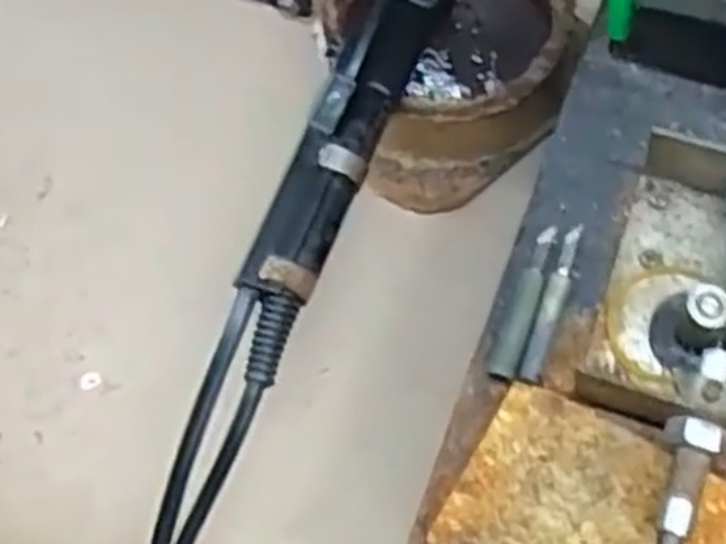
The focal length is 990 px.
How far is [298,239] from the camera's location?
280 mm

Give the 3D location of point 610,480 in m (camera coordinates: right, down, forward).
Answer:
(0.056, 0.047, 0.224)

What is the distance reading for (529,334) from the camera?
0.237 meters

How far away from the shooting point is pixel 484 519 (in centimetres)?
22.6

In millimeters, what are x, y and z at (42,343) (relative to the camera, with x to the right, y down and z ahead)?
(-103, 22, 341)

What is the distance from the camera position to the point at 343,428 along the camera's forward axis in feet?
1.054

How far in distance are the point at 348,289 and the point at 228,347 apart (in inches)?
2.57

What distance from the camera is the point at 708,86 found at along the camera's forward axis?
262 millimetres

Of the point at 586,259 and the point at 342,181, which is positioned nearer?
the point at 586,259

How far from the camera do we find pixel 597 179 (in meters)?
0.257

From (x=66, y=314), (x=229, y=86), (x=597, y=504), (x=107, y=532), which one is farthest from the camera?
(x=229, y=86)

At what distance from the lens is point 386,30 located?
0.981ft

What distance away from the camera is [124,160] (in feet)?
1.223

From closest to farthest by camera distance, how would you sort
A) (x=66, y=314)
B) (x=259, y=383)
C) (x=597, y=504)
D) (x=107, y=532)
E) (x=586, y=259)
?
(x=597, y=504) → (x=586, y=259) → (x=259, y=383) → (x=107, y=532) → (x=66, y=314)

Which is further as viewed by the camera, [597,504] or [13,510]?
[13,510]

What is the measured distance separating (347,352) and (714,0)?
0.164 metres

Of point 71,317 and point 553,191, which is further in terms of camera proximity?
point 71,317

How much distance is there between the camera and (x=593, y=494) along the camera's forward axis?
223 millimetres

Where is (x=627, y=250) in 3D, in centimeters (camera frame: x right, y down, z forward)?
(6.8, -0.5, 24.7)

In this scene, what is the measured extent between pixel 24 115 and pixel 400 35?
0.165 m

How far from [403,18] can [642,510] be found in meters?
0.165

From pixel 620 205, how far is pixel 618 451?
6.4cm
